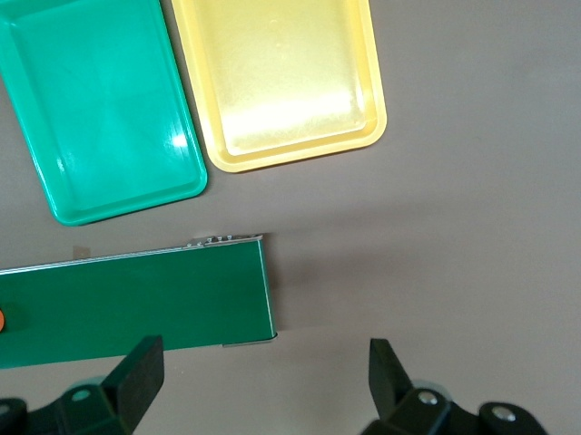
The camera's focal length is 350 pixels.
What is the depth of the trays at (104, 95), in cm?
52.5
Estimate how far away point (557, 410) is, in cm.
59.9
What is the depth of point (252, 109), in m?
0.530
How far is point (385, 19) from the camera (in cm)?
50.4
